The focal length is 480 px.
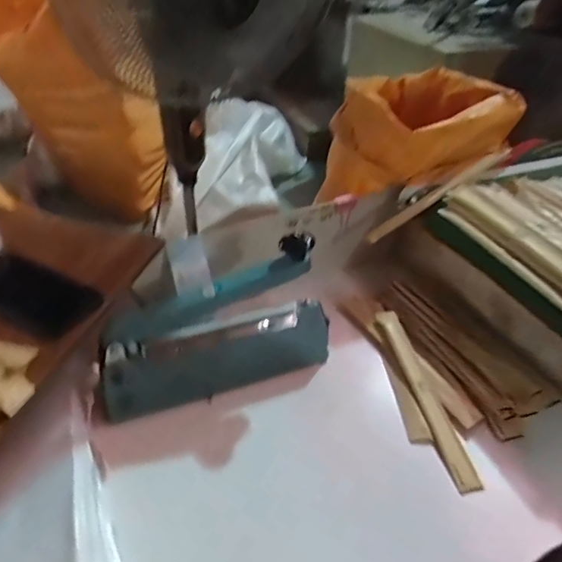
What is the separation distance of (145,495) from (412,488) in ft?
1.030

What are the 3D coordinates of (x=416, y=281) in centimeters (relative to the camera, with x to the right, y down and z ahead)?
(25.5, 0.0, 90.1)

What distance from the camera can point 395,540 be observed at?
559mm

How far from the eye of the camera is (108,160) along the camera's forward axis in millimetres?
1819

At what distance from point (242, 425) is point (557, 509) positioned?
0.368m

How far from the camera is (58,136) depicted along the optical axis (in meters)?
1.866

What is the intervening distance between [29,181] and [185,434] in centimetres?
191.3

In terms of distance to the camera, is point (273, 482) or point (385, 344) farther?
point (385, 344)

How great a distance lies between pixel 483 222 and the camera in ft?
2.230

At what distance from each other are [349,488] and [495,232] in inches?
15.42

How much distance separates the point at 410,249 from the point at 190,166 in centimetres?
44.6

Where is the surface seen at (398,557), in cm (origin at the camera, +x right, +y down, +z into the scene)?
(13.7, 32.2, 55.6)

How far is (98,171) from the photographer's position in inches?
74.13

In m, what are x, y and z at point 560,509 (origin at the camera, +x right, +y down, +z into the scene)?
(0.309, 0.252, 0.529)

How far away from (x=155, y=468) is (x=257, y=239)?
347mm

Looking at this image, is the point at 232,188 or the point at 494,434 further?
the point at 232,188

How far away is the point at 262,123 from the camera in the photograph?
7.676 ft

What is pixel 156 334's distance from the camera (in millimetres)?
594

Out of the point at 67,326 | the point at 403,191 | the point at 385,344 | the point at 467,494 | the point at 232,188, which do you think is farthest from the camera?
the point at 232,188

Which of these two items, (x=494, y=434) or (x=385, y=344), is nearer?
(x=494, y=434)

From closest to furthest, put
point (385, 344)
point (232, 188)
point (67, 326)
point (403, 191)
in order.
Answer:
1. point (67, 326)
2. point (385, 344)
3. point (403, 191)
4. point (232, 188)

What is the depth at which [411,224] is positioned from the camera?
0.831 meters

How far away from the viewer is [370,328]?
0.732m
